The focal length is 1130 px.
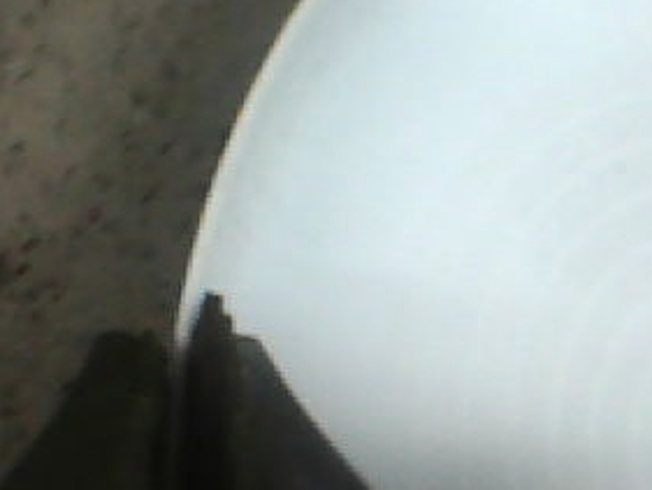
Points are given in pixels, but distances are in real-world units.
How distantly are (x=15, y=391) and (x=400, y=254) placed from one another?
0.183ft

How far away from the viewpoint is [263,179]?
0.501ft

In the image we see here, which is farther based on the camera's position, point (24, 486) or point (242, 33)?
point (242, 33)

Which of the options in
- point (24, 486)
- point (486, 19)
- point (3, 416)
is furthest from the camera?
point (486, 19)

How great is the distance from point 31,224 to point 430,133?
58 millimetres

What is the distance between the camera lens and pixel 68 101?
15.7 centimetres

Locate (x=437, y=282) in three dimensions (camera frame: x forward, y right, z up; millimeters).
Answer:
(162, 15, -5)

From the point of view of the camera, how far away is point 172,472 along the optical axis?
0.382ft

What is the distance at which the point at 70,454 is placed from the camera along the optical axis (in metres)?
0.090

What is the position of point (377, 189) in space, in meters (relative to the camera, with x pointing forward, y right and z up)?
(0.160, 0.007, 0.008)

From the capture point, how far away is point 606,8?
17.7 centimetres

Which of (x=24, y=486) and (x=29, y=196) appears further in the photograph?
(x=29, y=196)

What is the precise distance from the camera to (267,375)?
4.32 inches

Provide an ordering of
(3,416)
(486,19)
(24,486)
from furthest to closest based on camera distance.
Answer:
(486,19) → (3,416) → (24,486)

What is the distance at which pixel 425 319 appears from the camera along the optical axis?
6.34 inches

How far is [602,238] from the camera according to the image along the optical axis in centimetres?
17.2

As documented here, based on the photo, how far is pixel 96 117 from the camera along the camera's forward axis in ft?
0.521

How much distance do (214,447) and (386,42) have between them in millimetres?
80

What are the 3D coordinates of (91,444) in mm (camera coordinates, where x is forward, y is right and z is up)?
(93, -19, -16)

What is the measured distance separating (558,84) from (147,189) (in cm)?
6.3

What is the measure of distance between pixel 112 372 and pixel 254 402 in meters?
0.015
